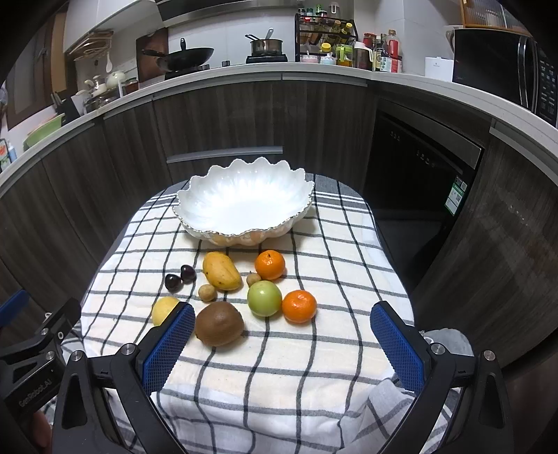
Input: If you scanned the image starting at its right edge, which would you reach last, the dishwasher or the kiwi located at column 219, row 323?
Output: The kiwi.
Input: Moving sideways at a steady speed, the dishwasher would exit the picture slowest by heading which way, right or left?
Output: Left.
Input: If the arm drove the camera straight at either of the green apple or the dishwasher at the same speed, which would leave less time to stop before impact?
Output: The green apple.
